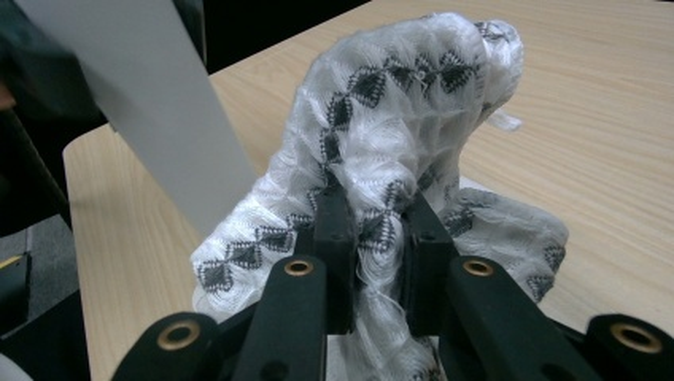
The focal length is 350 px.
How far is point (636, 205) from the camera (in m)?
0.20
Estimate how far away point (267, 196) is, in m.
0.10
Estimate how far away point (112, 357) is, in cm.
19.5
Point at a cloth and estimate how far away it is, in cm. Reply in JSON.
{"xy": [415, 78], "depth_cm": 8.3}
